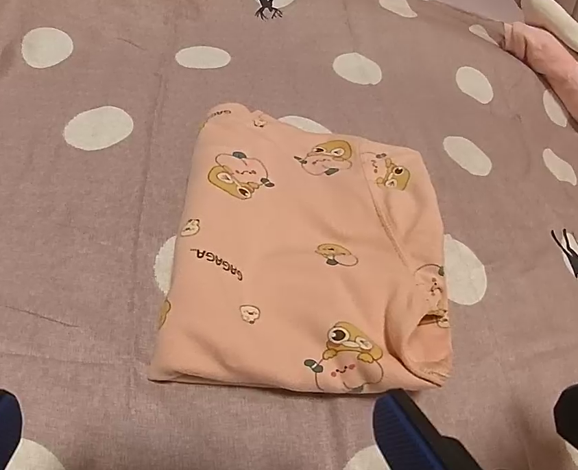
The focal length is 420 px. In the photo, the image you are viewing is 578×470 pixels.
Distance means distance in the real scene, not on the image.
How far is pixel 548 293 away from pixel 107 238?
1.262 feet

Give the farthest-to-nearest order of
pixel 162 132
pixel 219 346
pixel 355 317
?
1. pixel 162 132
2. pixel 355 317
3. pixel 219 346

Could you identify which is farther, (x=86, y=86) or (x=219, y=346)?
(x=86, y=86)

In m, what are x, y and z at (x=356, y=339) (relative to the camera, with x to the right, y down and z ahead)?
(0.039, 0.056, 0.227)

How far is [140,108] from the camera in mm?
397

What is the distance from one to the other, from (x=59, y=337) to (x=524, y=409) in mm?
323

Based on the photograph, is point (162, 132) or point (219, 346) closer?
point (219, 346)

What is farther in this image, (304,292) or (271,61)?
(271,61)

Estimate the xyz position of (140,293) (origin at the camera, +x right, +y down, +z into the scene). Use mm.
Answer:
(-94, 37, 255)

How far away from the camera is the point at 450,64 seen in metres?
0.590

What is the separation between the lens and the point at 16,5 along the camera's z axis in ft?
1.366

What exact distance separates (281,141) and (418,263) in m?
0.152

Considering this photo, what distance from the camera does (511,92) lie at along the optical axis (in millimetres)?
600

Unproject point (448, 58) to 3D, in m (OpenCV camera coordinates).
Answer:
(0.262, -0.277, 0.593)

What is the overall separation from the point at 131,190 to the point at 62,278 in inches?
3.81

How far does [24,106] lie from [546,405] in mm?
555

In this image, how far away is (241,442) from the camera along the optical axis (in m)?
0.206

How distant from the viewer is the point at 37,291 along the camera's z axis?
23.7 centimetres

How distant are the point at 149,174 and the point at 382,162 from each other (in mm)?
189

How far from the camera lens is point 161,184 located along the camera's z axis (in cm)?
32.7

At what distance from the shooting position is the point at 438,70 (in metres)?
0.579

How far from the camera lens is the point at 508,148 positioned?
1.659 feet

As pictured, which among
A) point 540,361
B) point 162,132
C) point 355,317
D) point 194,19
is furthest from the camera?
point 194,19
